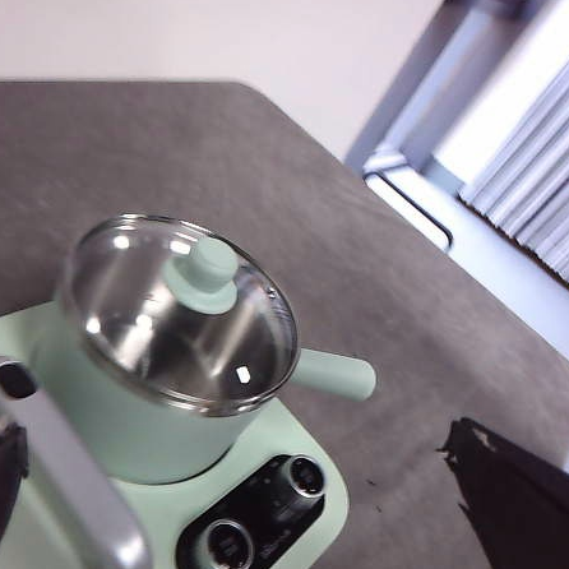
Which way should I jog the tool to line it up with the lid, left or right? -> left
Is the separation between the knob near <225, 551> and the tool tip below 40 centimeters? -> yes
How deep is the lid relative to the fingertips, in the gripper's pointing direction? -> about 21.7 centimeters
